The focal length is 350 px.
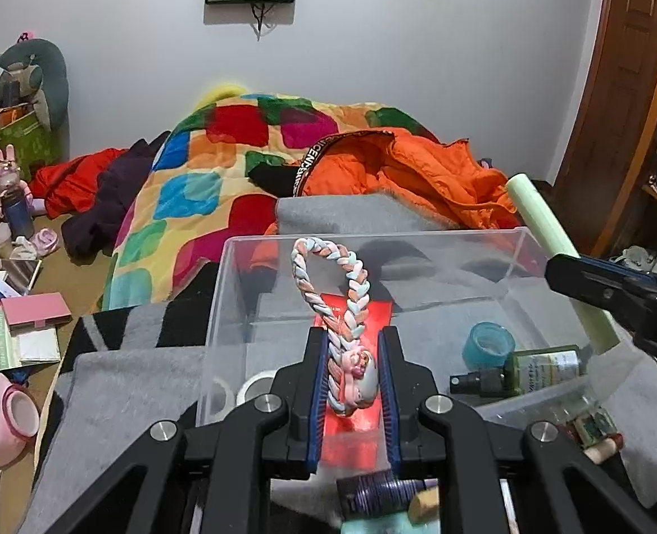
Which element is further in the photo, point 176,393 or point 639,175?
point 639,175

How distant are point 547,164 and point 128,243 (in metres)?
2.635

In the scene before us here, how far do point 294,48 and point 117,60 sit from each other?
888 mm

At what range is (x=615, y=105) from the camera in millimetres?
1384

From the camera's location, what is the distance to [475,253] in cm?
28.0

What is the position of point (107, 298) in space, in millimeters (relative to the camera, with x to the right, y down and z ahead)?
(-350, 53, 464)

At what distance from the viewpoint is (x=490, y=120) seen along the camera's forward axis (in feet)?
5.972

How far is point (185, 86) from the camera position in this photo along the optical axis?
1.403 meters

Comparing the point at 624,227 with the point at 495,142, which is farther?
the point at 495,142

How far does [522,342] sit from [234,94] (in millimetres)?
1633

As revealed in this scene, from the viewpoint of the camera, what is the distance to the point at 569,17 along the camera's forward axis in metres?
1.344

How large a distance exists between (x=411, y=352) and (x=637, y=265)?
1549 mm

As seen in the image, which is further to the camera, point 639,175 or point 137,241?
point 639,175

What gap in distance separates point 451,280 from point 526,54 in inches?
81.79

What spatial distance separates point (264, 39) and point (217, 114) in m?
0.905

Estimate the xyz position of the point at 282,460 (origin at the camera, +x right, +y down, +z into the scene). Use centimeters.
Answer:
(-1.1, 4.3, 6.9)

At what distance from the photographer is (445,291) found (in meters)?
0.299

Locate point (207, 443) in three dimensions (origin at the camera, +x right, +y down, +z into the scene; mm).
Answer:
(-30, 42, 72)

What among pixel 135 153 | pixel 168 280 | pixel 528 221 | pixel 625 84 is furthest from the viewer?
pixel 625 84

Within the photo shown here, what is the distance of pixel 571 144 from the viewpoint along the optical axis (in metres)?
1.848

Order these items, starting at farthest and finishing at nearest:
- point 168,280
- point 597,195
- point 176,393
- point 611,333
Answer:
point 597,195 > point 168,280 > point 176,393 > point 611,333

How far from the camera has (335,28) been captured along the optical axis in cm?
135.7

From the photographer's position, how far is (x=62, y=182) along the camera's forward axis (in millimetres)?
846
